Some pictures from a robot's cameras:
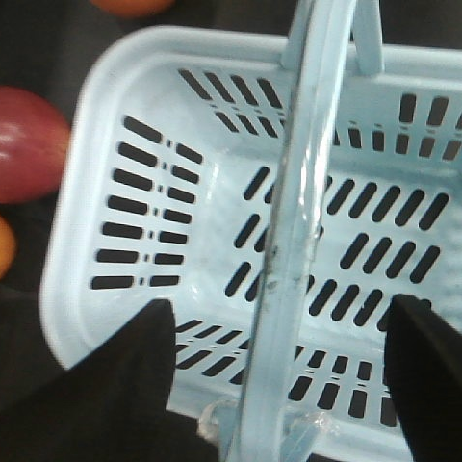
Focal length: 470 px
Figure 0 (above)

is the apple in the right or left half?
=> Left
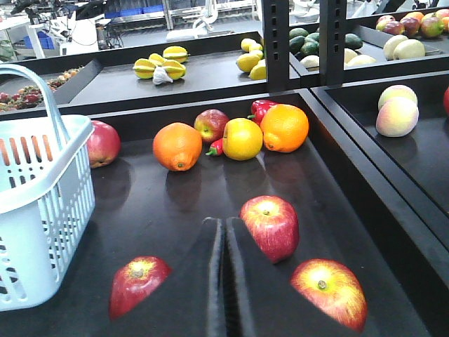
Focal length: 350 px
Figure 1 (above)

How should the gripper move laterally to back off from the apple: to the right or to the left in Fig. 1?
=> Left
